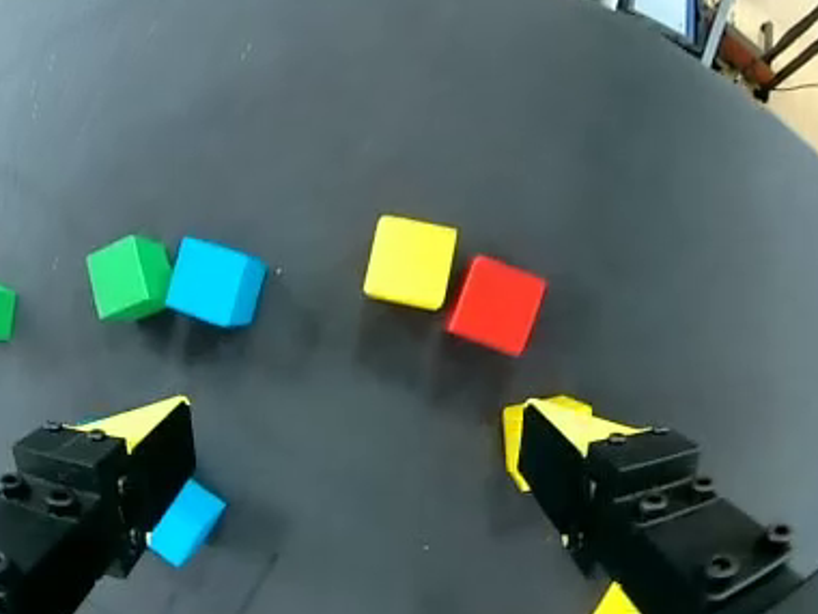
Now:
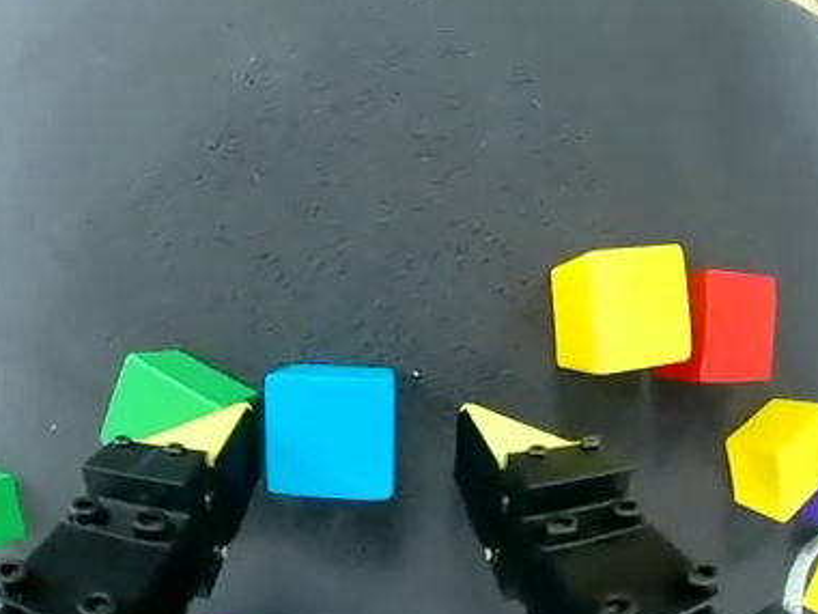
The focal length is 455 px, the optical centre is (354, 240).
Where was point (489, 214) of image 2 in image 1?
[356, 186]
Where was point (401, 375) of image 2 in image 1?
[269, 269]
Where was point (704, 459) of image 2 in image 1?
[482, 416]
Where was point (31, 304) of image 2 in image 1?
[65, 178]
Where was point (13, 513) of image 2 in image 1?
[7, 318]
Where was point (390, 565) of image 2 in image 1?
[232, 399]
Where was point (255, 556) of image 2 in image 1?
[153, 370]
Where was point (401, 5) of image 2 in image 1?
[352, 35]
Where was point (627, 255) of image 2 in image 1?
[409, 225]
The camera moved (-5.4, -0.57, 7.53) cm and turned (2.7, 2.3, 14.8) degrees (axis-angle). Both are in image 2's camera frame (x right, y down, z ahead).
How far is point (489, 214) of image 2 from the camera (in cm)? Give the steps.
In image 1: (356, 186)
Lens distortion: small
Without the rotation = (356, 186) rotated by (-2.7, -2.3, -14.8) degrees = (327, 211)
Shift in x = 327 - 489 = -162 px
Pixels from centre = 327 - 354 = -27 px
Depth = (focal length * move right - pixels from centre * move ahead) / shift = (455 * (-5.4) - (-27) * 7.53) / (-162) = (-2457 - (-203.31)) / (-162) = -2253.69 / (-162) = 13.9 cm
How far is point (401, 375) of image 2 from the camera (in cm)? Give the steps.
In image 1: (269, 269)
Lens distortion: small
Without the rotation = (269, 269) rotated by (-2.7, -2.3, -14.8) degrees = (263, 314)
Shift in x = 263 - 401 = -138 px
Pixels from centre = 263 - 354 = -91 px
Depth = (focal length * move right - pixels from centre * move ahead) / shift = (455 * (-5.4) - (-91) * 7.53) / (-138) = (-2457 - (-685.23)) / (-138) = -1771.77 / (-138) = 12.8 cm
